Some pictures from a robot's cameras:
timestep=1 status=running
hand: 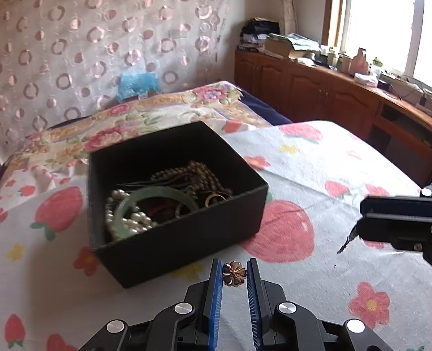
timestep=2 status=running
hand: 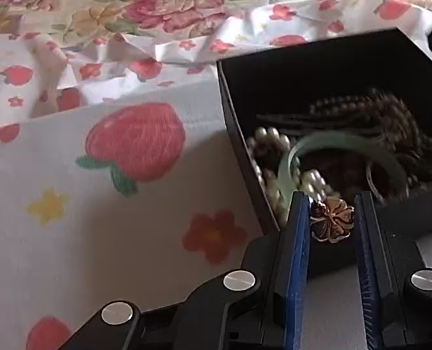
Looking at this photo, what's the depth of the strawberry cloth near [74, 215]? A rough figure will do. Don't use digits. twenty-five centimetres
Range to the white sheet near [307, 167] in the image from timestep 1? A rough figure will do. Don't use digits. twenty-seven centimetres
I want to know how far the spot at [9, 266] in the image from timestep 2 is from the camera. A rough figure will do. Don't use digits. twenty-three centimetres
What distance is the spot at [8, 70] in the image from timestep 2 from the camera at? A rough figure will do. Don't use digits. eighty centimetres
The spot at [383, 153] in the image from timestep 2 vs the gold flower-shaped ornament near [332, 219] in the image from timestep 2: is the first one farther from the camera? yes
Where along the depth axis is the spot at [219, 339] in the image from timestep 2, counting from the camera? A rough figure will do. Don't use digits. seven centimetres
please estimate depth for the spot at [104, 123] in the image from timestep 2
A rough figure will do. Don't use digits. thirty centimetres
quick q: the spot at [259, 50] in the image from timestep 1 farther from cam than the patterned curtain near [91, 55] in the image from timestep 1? yes
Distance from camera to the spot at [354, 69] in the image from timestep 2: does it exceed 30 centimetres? no
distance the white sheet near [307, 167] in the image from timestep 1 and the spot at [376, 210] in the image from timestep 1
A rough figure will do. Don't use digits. sixteen centimetres
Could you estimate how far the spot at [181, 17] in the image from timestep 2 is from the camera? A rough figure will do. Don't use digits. ninety-three centimetres
